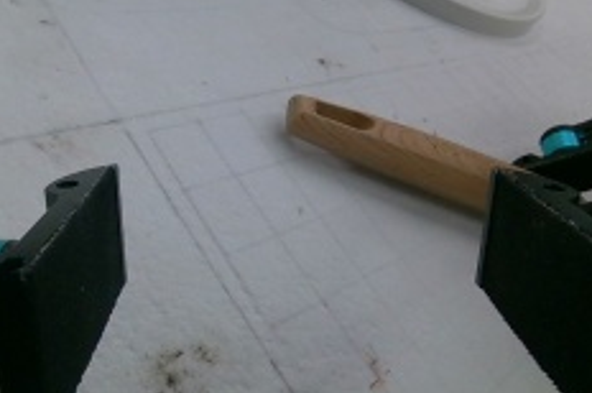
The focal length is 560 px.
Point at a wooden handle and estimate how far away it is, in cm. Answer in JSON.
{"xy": [427, 162], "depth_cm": 20.3}
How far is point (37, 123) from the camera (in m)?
0.16
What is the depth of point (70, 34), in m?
0.19
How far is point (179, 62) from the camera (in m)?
0.20
